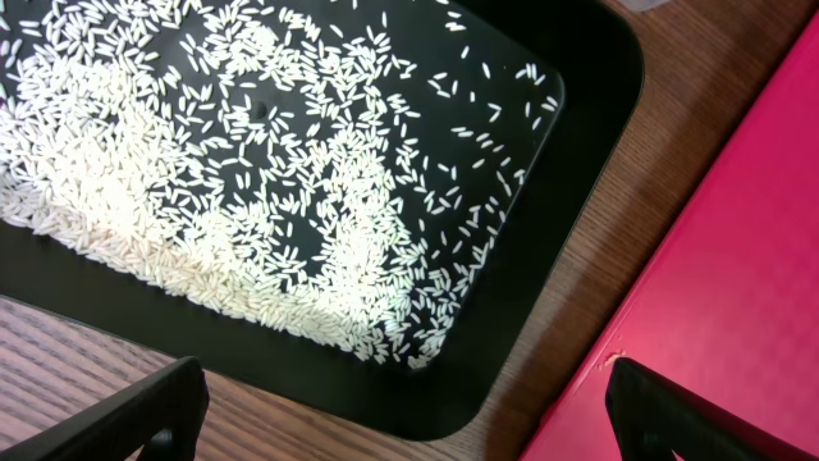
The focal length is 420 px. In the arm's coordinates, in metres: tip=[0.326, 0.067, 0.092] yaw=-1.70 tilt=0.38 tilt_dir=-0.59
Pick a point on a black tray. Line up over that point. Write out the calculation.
Black tray: at (416, 405)
Going straight down, the gripper lands at: (369, 279)
Error right in the image ≈ 0.019 m
Error up in the image ≈ -0.055 m
Image right, in the arm's axes = (cos(yaw), sin(yaw)) = (cos(-1.70), sin(-1.70)) = (-0.129, -0.992)
Image up, in the arm's axes = (-sin(yaw), cos(yaw)) = (0.992, -0.129)
Move = error right × image right + error up × image up = 0.019 × (-0.129, -0.992) + (-0.055) × (0.992, -0.129) = (-0.057, -0.012) m
Goal = tip + move = (0.326, 0.067) + (-0.057, -0.012) = (0.269, 0.055) m
Distance to move = √((-0.057)² + (-0.012)²) = 0.058 m
Already lined up (within 0.02 m)? 0.058 ≥ 0.02, so no
